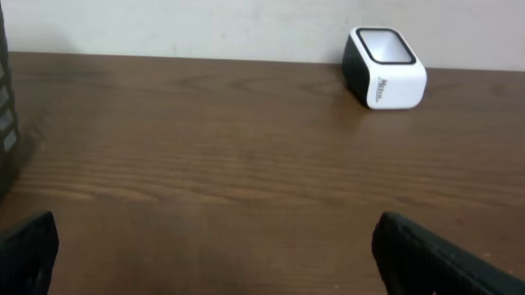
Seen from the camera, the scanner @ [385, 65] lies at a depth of 0.464 m.
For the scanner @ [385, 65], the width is 0.120 m.
